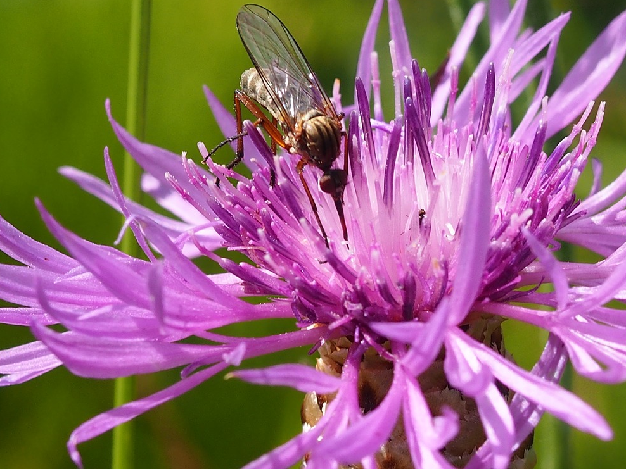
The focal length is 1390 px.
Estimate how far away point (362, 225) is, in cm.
5.8
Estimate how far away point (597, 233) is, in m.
0.060
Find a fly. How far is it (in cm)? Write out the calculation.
Position in the image: (288, 105)
Edges: (244, 6), (346, 238)
Apparent size = √((346 − 244)² + (238 − 6)²) = 253 px
True size ≈ 1.2 cm
Depth = focal length × true size ÷ apparent size = 1390 × 1.2 ÷ 253 = 6.6 cm
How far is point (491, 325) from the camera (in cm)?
5.4
